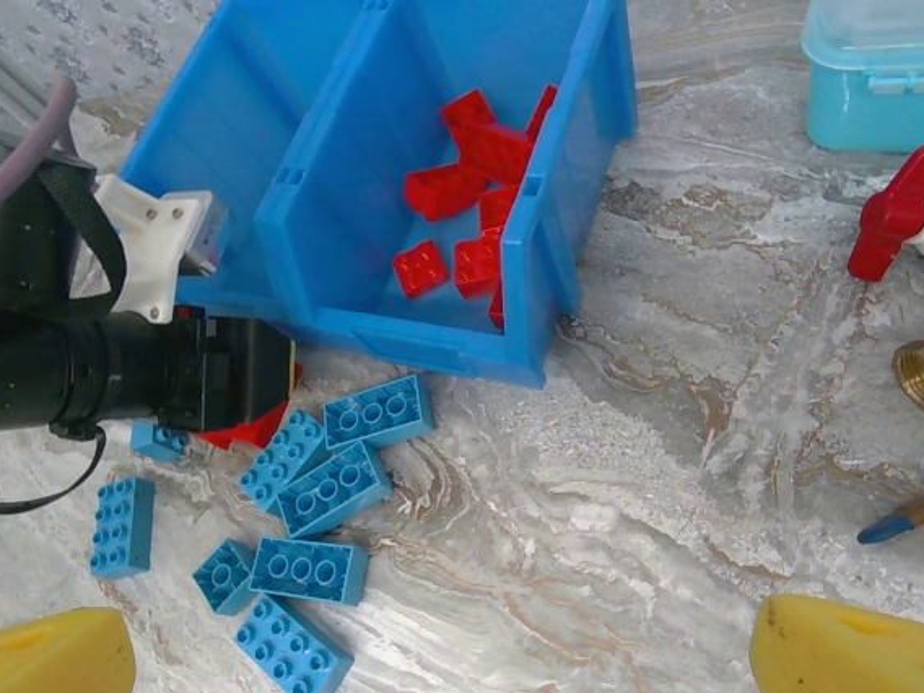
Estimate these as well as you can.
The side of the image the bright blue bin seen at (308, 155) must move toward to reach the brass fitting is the right.
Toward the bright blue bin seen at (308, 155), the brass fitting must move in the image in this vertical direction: up.
